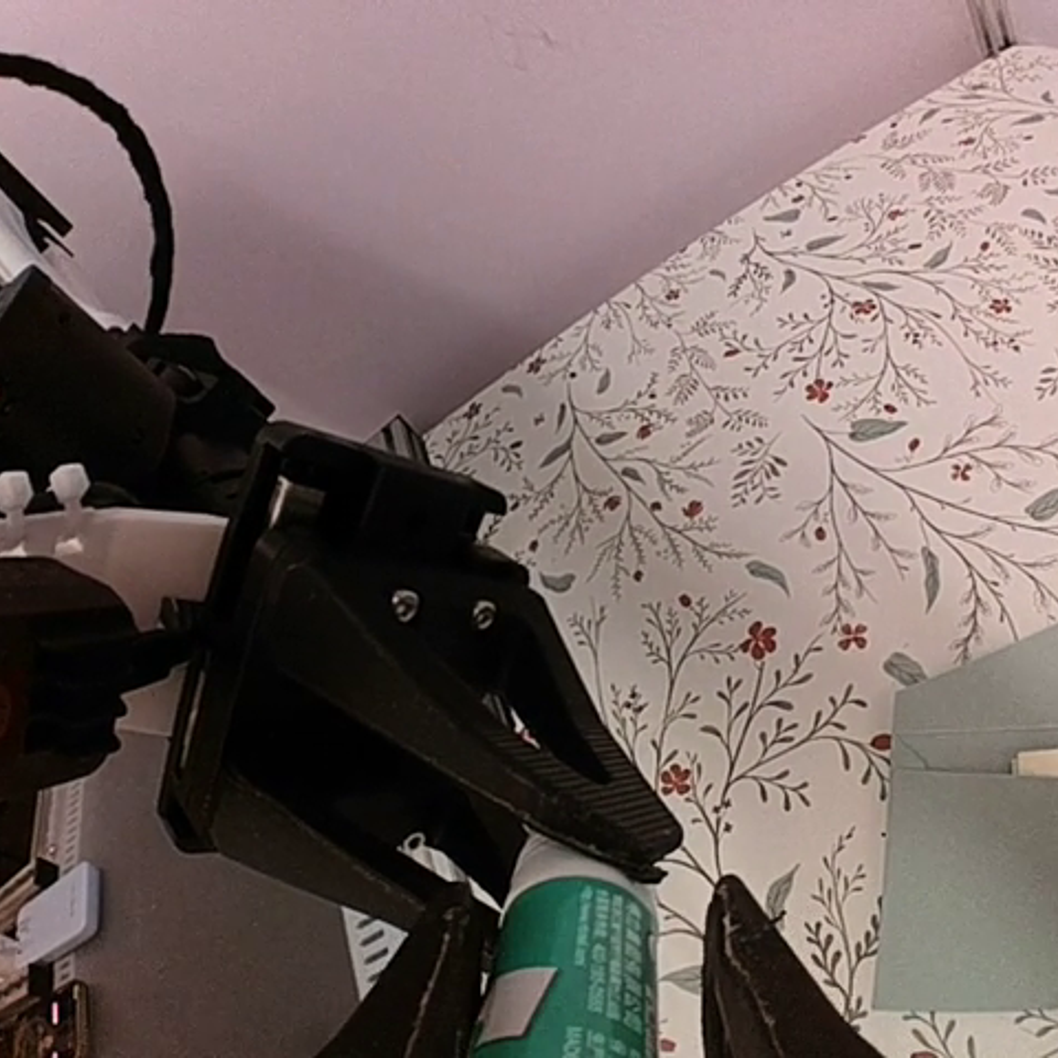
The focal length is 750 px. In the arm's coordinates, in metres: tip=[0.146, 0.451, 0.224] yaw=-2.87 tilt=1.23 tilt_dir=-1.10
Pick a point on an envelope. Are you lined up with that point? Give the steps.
Envelope: at (1032, 891)
Where the gripper would land if lowered straight down: (587, 907)
Error right in the image ≈ 0.069 m
Error up in the image ≈ 0.021 m
Image right, in the arm's axes = (cos(yaw), sin(yaw)) = (cos(-2.87), sin(-2.87)) = (-0.963, -0.268)
Image up, in the arm's axes = (-sin(yaw), cos(yaw)) = (0.268, -0.963)
Move = error right * image right + error up * image up = 0.069 * (-0.963, -0.268) + 0.021 * (0.268, -0.963) = (-0.061, -0.039) m
Goal = tip + move = (0.146, 0.451) + (-0.061, -0.039) = (0.085, 0.412) m
Distance to move = sqrt((-0.061)^2 + (-0.039)^2) = 0.072 m
Lined up (within 0.02 m)? 0.072 >= 0.02, so no
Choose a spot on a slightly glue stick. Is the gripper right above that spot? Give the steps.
Slightly glue stick: at (571, 992)
Where the gripper would land if lowered straight down: (587, 907)
Error right in the image ≈ 0.004 m
Error up in the image ≈ -0.014 m
Image right, in the arm's axes = (cos(yaw), sin(yaw)) = (cos(-2.87), sin(-2.87)) = (-0.963, -0.268)
Image up, in the arm's axes = (-sin(yaw), cos(yaw)) = (0.268, -0.963)
Move = error right * image right + error up * image up = 0.004 * (-0.963, -0.268) + (-0.014) * (0.268, -0.963) = (-0.008, 0.012) m
Goal = tip + move = (0.146, 0.451) + (-0.008, 0.012) = (0.138, 0.463) m
Distance to move = sqrt((-0.008)^2 + 0.012^2) = 0.014 m
Lined up (within 0.02 m)? 0.014 < 0.02, so yes
